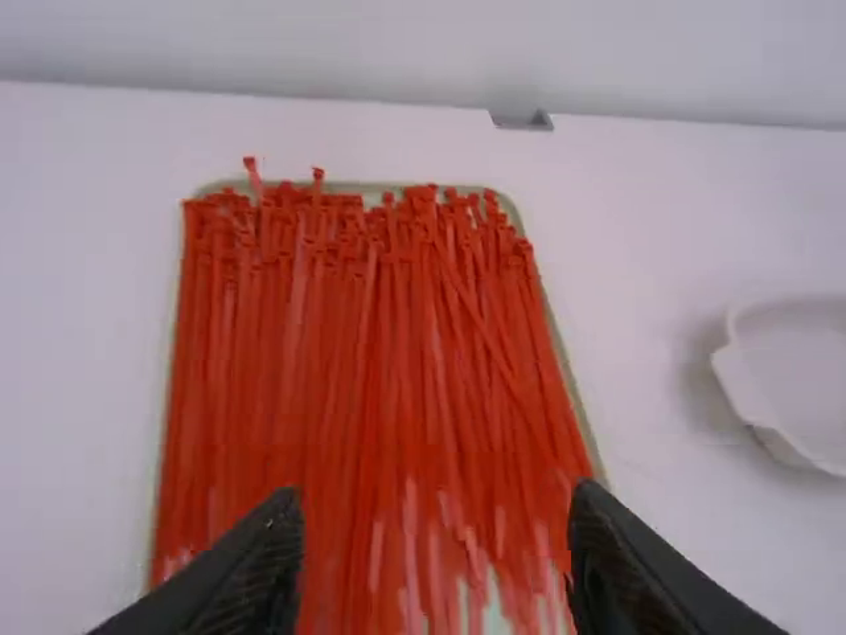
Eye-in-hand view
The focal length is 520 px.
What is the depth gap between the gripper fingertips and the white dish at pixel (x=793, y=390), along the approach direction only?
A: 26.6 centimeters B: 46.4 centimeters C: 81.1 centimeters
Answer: A
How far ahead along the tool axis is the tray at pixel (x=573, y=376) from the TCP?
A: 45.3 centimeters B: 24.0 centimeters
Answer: B
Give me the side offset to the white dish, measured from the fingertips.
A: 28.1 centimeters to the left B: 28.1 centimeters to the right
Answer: B
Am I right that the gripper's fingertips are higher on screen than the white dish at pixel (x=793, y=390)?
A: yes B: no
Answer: B
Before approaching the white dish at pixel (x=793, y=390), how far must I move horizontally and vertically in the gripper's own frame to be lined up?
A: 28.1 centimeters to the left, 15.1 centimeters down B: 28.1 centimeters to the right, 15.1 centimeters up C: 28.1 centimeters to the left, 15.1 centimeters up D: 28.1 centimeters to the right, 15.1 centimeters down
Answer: D
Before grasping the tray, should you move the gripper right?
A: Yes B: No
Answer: A
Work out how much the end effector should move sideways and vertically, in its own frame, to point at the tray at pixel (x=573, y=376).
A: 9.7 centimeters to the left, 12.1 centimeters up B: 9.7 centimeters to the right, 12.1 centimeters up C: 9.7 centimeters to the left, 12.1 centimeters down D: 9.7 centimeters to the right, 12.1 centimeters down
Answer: D
